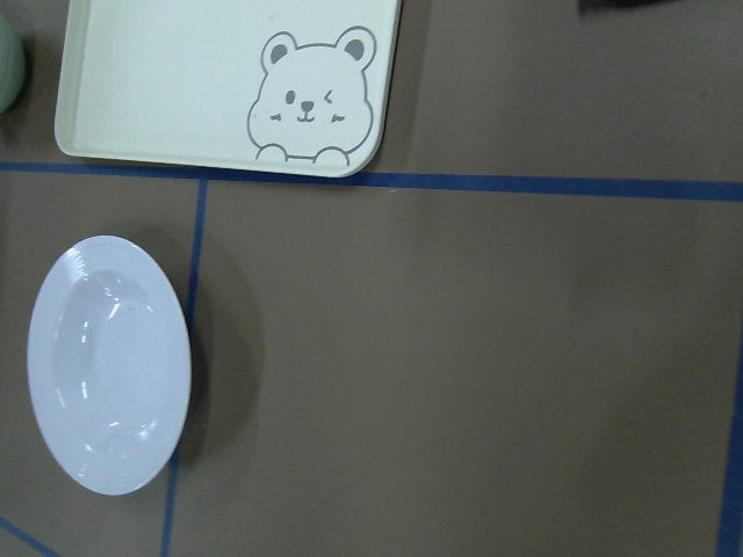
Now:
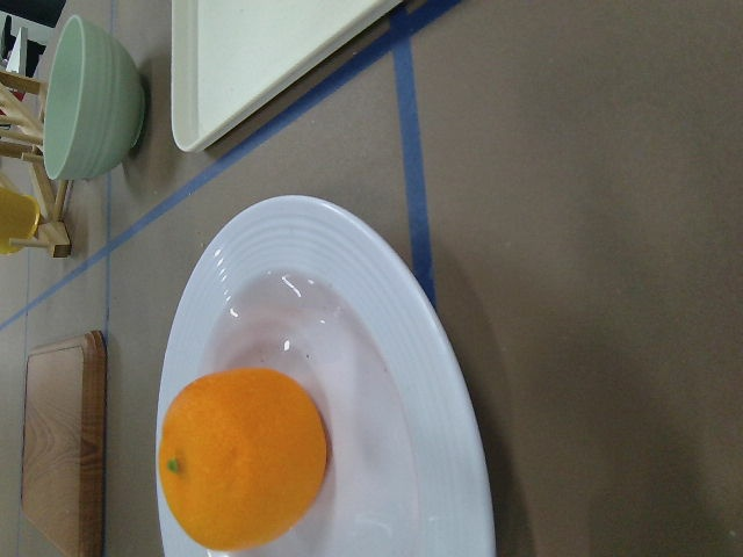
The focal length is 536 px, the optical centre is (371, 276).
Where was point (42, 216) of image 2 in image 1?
out of view
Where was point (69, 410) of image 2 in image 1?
out of view
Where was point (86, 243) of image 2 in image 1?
out of view
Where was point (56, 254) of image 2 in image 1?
out of view
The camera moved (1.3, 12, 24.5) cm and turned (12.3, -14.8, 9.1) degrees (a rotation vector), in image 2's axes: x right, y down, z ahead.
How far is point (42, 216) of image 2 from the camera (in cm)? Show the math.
Match in image 1: out of view, so can't triangulate
Depth: about 64.5 cm
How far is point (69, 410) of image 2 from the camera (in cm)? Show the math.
Match in image 1: out of view, so can't triangulate
Depth: about 53.1 cm
